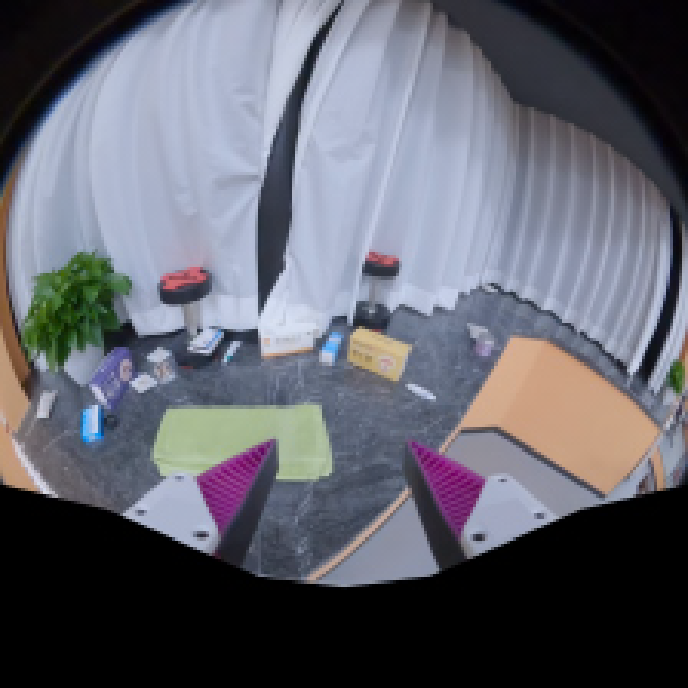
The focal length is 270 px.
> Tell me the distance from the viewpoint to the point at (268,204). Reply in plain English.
I'd estimate 24.6 in.
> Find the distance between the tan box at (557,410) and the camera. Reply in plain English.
Around 49.7 in.
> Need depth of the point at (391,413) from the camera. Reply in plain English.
About 26.7 in from the camera.
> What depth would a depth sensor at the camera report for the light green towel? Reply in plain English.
Maybe 20.8 in.
